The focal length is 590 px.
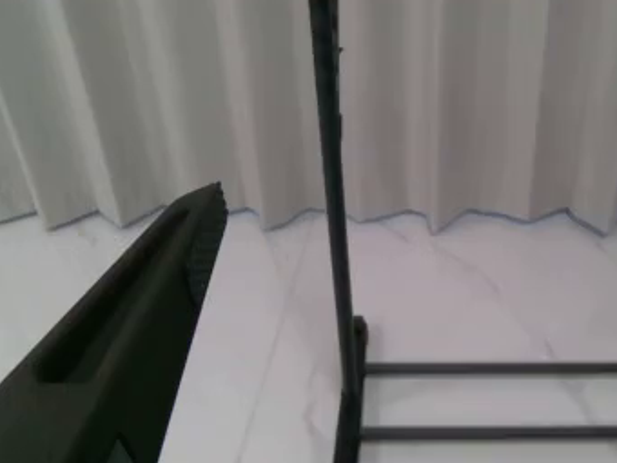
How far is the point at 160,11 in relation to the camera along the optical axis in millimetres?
1315

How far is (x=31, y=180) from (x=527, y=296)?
117.9cm

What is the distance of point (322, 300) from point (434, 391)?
337 mm

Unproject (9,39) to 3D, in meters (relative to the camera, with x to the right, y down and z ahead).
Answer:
(-0.637, -0.419, 1.365)

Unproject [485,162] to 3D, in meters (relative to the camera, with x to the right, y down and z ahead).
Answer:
(0.439, -0.170, 1.398)

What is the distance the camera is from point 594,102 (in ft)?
4.097

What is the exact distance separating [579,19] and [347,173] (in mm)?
633

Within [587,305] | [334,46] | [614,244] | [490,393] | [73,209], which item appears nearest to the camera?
[334,46]

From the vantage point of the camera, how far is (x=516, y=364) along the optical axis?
1008 millimetres

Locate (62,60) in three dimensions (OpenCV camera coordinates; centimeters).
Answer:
(-53.3, -37.8, 137.5)

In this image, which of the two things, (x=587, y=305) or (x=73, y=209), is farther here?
(x=73, y=209)

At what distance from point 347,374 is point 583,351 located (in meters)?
0.457

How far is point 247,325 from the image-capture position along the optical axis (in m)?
1.190

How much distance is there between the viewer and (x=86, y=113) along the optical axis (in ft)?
4.642

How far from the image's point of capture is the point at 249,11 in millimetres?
1263

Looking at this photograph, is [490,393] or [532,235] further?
[532,235]

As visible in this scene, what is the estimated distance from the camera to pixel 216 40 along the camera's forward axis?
4.445 feet

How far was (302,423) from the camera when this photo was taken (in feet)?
3.170

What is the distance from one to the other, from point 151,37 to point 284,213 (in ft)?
1.657

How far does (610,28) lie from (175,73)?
0.971 metres

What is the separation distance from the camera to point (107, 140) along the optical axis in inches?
57.03

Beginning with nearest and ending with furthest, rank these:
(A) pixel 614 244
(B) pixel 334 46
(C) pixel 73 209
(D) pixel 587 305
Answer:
(B) pixel 334 46 → (D) pixel 587 305 → (A) pixel 614 244 → (C) pixel 73 209

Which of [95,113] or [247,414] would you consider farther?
[95,113]
